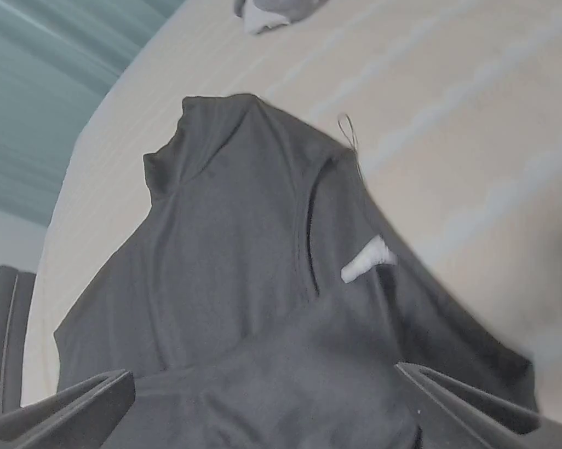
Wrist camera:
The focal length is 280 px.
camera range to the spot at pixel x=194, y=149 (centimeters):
34
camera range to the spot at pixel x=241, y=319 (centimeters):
21
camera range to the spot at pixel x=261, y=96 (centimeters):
30
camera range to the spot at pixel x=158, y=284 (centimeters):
29
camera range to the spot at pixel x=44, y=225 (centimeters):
208
